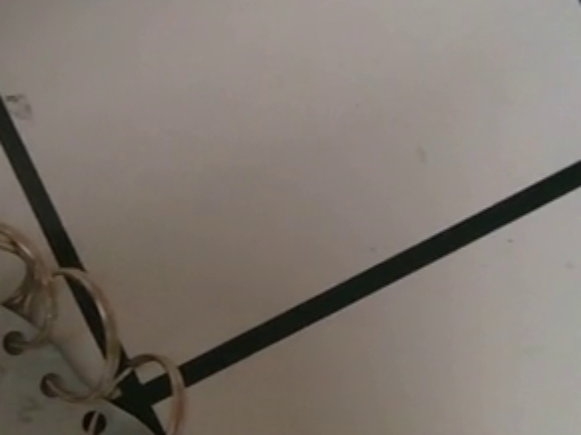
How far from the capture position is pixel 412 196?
0.438ft

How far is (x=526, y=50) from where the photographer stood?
0.438 ft

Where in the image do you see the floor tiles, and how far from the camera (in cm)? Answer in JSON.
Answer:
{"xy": [306, 52], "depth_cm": 13.7}

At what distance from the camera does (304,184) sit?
0.135m

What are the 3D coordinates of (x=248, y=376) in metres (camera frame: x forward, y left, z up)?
(0.134, 0.007, -0.027)

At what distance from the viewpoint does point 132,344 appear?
136 millimetres

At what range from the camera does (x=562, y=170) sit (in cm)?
13.2

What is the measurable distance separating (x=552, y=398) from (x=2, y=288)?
0.096 metres

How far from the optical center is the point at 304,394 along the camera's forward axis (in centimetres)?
13.3

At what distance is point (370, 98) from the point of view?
0.135 meters

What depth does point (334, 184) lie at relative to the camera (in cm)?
13.5

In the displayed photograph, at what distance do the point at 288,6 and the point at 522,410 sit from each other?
0.079m

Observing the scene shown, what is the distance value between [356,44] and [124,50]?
4.1 cm

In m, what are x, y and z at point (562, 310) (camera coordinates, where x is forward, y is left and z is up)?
(0.130, -0.045, -0.015)

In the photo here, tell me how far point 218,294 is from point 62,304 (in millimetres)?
28
